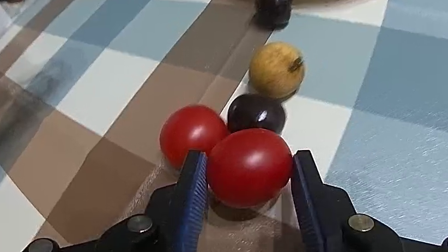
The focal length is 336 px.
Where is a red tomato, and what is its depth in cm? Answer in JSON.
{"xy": [249, 166], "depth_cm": 11.8}
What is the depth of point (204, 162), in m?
0.118
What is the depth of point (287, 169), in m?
0.123
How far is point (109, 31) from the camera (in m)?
0.274
